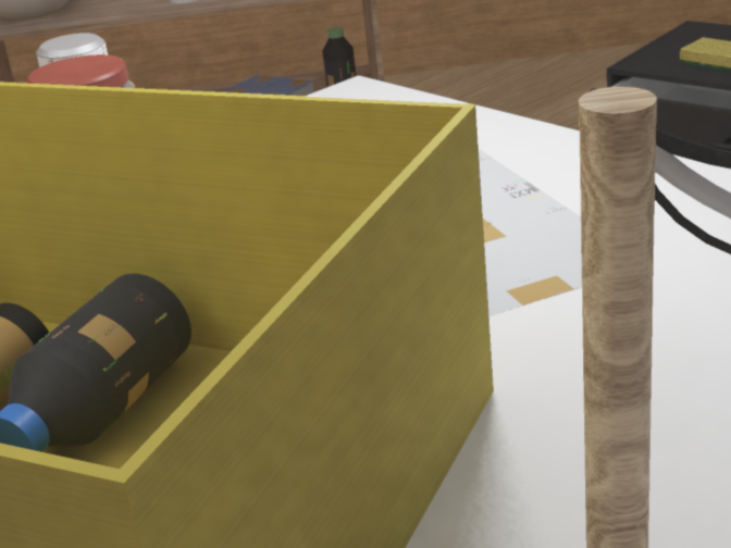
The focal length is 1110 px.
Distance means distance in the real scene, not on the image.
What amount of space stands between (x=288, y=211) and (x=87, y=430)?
16.0cm

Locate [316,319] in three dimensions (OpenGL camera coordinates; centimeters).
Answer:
(-1.8, -1.7, -40.7)

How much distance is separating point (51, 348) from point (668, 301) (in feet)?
1.210

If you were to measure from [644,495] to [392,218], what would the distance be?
0.150 m

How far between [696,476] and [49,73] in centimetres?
53.2

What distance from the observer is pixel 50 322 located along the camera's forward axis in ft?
2.435

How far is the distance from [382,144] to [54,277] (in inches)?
10.51

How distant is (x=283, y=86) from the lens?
2.139m

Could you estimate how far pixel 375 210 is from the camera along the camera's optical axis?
447mm

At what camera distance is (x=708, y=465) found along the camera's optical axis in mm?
548

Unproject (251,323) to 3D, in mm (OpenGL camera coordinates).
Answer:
(-68, -30, -667)

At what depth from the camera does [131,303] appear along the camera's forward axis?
0.632 metres

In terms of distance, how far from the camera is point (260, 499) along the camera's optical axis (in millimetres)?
382

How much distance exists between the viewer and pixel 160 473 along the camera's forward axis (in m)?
0.324

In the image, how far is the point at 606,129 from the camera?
330 mm

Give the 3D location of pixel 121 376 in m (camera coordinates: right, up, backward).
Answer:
(-0.133, -0.056, -0.603)

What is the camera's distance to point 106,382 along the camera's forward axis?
0.593 metres
